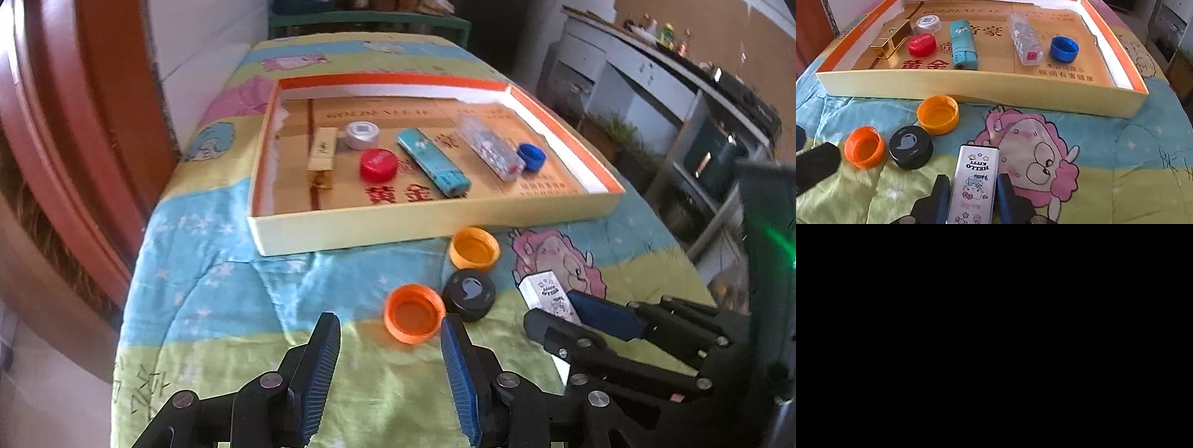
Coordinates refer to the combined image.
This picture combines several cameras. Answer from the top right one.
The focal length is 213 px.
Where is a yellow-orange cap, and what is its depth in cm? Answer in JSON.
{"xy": [938, 115], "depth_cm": 15.6}
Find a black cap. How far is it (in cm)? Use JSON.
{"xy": [910, 147], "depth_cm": 13.3}
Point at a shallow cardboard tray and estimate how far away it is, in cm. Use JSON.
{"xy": [962, 90], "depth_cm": 15.5}
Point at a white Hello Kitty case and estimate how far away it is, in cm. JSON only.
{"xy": [972, 206], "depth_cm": 11.1}
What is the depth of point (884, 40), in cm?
20.4
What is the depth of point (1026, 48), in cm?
18.0
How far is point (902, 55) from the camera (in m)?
0.21
